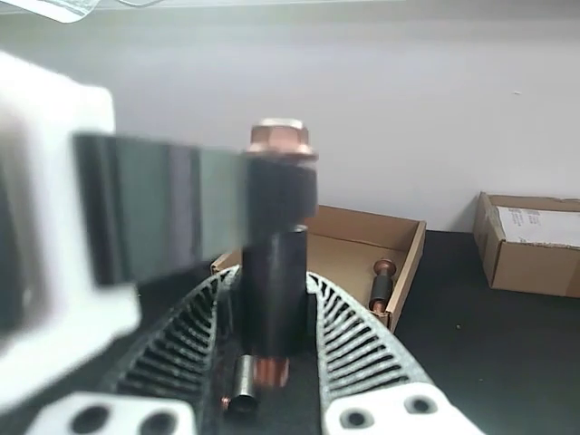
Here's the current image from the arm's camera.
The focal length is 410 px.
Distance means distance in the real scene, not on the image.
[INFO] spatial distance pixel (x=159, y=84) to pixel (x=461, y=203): 0.370m
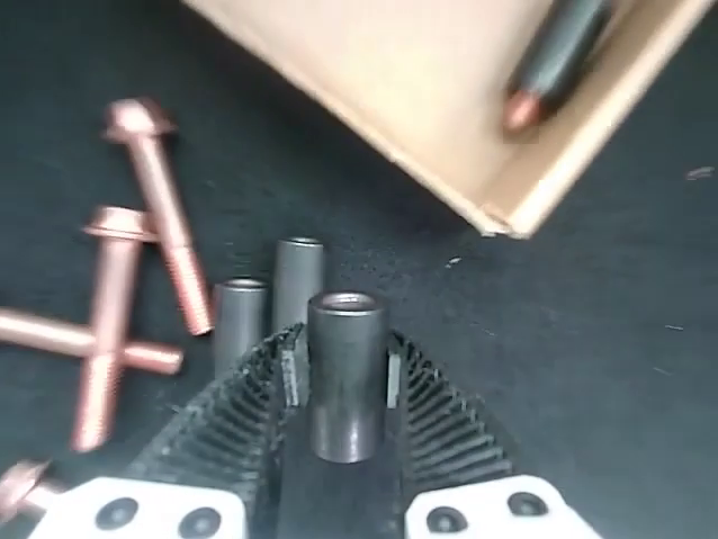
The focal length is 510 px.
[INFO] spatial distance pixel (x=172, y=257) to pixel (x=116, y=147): 0.041m
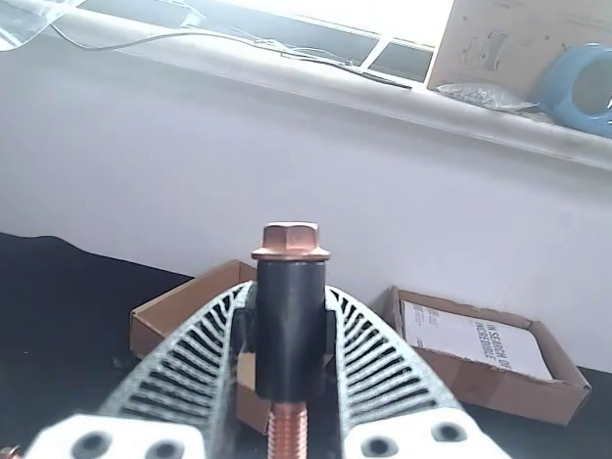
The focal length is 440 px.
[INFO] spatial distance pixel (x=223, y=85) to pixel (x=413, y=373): 0.419m
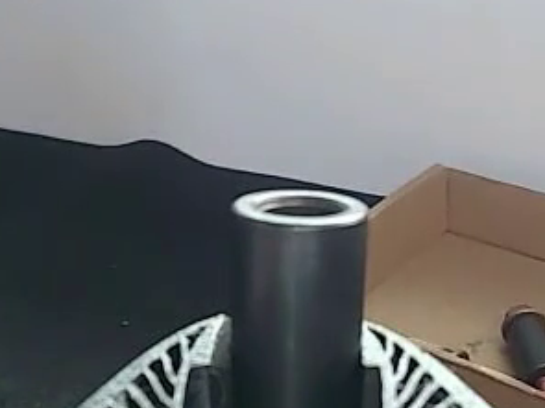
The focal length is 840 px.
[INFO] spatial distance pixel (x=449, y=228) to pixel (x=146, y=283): 0.171m
